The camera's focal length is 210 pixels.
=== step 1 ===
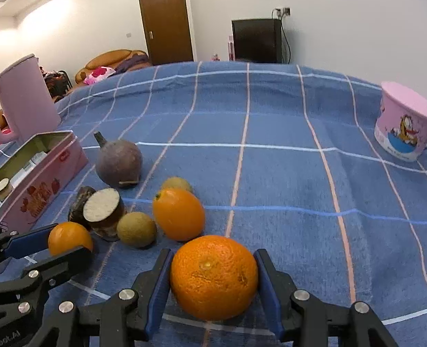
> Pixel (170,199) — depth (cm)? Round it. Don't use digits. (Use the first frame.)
thirteen centimetres
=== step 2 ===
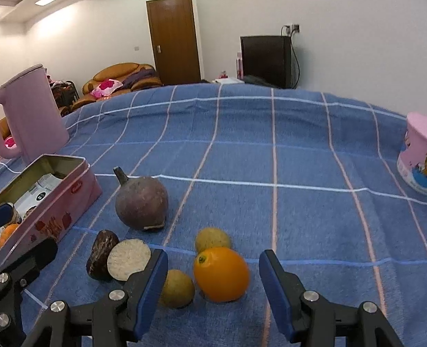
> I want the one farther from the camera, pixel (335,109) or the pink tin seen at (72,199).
pixel (335,109)
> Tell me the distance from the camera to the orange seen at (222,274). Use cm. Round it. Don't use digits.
eleven centimetres
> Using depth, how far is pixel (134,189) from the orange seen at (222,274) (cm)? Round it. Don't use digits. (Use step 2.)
ten centimetres
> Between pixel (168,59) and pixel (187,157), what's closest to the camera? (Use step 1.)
pixel (187,157)
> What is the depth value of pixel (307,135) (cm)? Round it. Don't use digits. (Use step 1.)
twenty-four centimetres
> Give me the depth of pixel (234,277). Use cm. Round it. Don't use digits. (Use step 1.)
nine centimetres
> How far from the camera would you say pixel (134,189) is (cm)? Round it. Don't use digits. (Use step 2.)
sixteen centimetres
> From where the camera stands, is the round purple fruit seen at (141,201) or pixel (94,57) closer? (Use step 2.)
the round purple fruit seen at (141,201)
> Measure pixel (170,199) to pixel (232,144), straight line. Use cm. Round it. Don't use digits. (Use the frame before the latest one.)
thirteen centimetres
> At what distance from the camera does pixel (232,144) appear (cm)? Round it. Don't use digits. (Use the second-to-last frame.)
twenty-four centimetres
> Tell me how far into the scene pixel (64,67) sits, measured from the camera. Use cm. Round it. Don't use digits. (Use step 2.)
three hundred centimetres
